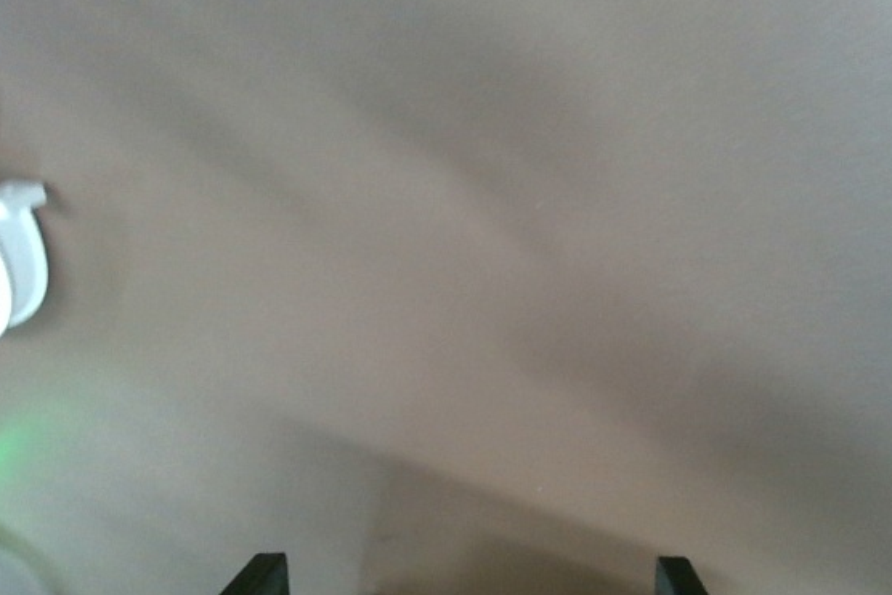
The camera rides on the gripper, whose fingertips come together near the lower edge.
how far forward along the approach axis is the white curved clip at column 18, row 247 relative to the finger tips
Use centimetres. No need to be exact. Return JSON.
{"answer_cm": 14}
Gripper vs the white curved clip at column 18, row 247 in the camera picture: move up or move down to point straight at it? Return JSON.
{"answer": "up"}
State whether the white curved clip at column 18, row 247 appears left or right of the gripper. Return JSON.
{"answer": "left"}
